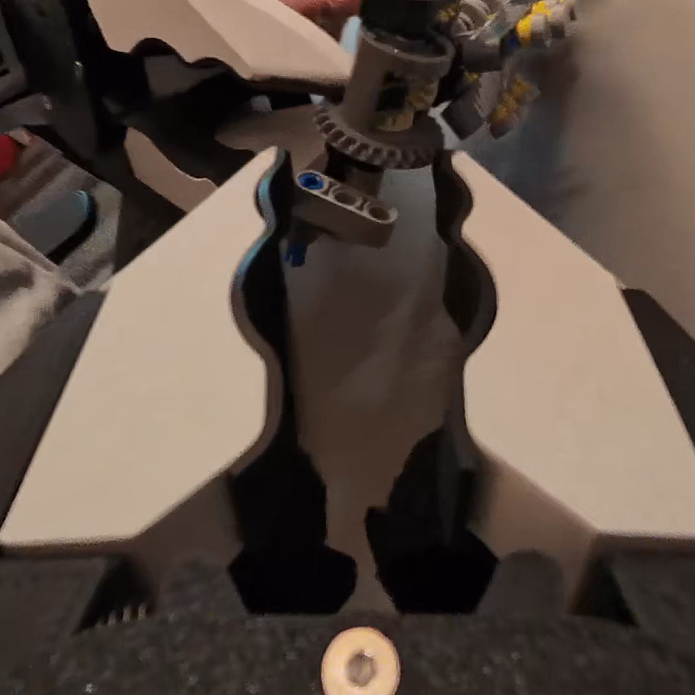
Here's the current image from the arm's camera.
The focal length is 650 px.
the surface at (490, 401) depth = 0.079 m
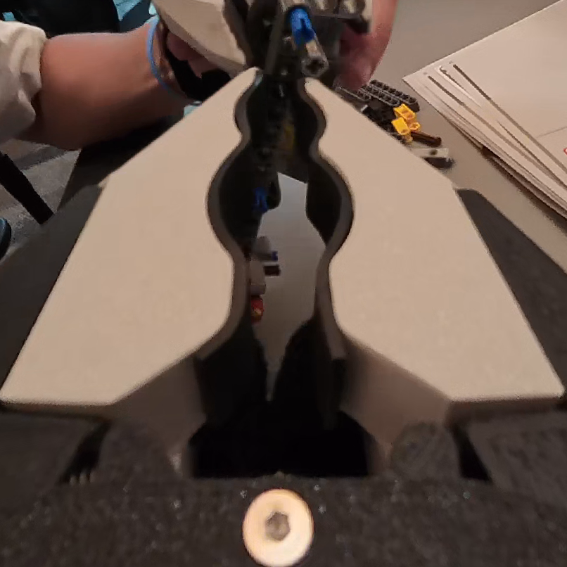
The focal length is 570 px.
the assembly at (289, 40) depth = 0.129 m
